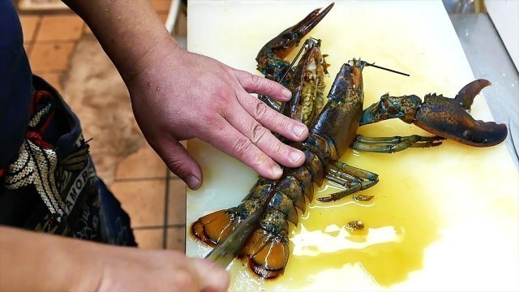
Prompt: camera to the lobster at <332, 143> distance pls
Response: 754 mm

